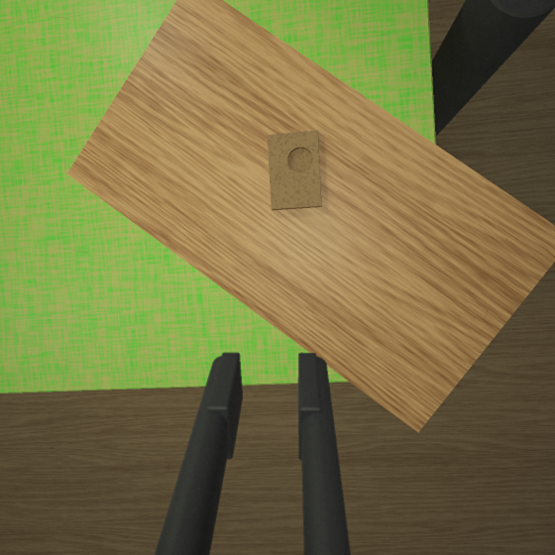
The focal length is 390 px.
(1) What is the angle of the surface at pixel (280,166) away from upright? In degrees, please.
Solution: 90
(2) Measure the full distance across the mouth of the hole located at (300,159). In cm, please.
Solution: 3.0
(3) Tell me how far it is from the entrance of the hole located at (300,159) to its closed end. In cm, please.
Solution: 0.5
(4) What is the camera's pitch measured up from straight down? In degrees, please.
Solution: 7
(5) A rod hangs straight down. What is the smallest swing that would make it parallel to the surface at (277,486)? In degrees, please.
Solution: 90
